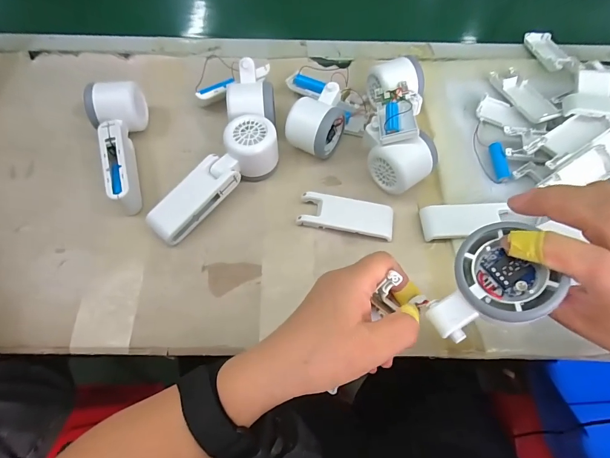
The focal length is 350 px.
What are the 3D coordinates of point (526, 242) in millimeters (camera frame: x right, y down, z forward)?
(124, 8, 196)

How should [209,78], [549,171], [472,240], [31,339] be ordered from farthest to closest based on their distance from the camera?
[209,78], [549,171], [31,339], [472,240]

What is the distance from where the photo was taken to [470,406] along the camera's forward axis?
543 mm

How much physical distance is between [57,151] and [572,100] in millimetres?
616

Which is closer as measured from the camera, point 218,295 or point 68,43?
point 218,295

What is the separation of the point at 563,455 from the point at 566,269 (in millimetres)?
504

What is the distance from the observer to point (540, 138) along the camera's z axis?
0.403 meters

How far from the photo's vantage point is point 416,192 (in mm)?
407

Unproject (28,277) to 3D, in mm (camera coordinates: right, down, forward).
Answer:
(-270, 47, 343)

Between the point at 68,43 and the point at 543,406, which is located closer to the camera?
the point at 68,43

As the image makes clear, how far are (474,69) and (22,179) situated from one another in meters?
0.581

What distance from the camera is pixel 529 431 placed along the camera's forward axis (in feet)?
1.796

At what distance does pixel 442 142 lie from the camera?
0.432 meters

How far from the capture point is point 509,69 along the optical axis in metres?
0.473

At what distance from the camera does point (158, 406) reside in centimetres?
23.6

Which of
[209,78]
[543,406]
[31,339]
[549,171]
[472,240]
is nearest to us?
[472,240]

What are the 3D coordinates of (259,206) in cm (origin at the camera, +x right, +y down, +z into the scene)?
(-5.2, -2.5, 39.8)

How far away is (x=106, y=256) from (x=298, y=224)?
0.203 m

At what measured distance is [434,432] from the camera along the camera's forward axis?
54.9 centimetres

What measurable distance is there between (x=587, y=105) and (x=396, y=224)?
0.890ft

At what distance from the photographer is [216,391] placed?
21.5 centimetres

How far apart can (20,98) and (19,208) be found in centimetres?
16.6

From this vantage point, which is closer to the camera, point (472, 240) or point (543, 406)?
point (472, 240)
